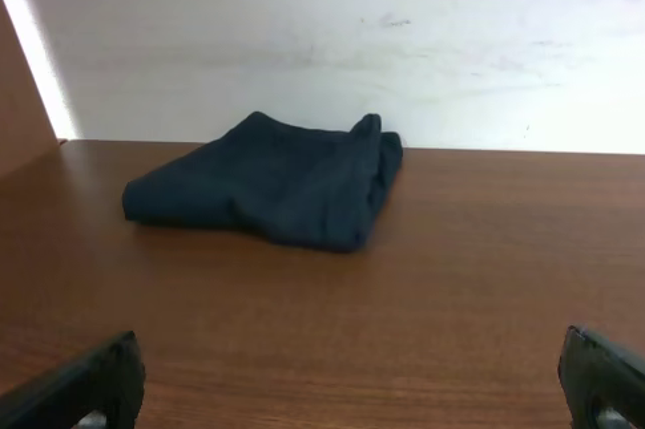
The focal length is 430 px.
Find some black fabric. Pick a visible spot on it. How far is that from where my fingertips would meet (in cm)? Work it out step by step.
Where the fingertips would meet: at (350, 351), depth ≈ 9.5 cm
Black fabric: at (283, 182), depth ≈ 47.5 cm
Forward = object depth - fingertip depth = 47.5 - 9.5 = 38.0 cm
Right of the fingertips ≈ -7.7 cm
Down from the fingertips ≈ -5.1 cm
Distance = sqrt(forward^2 + right^2 + down^2) = sqrt(38.0^2 + (-7.7)^2 + (-5.1)^2) = 39.1 cm
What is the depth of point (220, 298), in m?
0.364
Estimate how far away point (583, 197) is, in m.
0.495
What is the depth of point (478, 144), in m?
0.616
